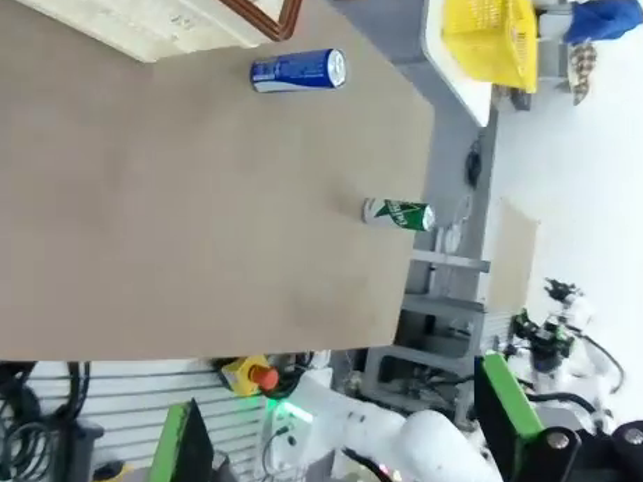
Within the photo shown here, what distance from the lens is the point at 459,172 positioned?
4.109 m

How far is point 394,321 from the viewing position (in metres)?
1.173

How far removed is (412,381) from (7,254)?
277.8 centimetres

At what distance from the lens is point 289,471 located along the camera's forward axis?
109.5 centimetres

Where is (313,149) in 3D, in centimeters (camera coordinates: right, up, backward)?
(-1.3, 14.9, -81.6)

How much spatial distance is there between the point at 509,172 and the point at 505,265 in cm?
215.7

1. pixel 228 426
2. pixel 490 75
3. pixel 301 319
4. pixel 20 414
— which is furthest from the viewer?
pixel 490 75

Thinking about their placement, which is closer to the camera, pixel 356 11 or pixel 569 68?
pixel 356 11

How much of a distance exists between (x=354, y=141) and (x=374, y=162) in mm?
86

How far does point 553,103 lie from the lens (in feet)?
14.593

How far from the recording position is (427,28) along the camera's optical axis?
1.161 meters

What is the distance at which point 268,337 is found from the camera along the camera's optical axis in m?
0.788

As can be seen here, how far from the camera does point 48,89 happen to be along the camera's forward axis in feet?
1.431

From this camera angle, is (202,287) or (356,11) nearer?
(202,287)

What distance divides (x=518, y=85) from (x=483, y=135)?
3.339 metres

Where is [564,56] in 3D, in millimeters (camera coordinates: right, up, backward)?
(2157, 1607, -3897)

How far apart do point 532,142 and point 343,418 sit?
4.282m

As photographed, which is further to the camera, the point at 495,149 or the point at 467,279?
the point at 495,149

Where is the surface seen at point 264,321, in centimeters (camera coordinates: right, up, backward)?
(-8.8, -12.5, -77.4)

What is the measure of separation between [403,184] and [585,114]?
4.021 meters

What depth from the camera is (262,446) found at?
40.27 inches

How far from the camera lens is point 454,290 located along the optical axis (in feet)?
13.065

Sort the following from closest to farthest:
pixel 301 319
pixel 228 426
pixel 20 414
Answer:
pixel 20 414 → pixel 301 319 → pixel 228 426
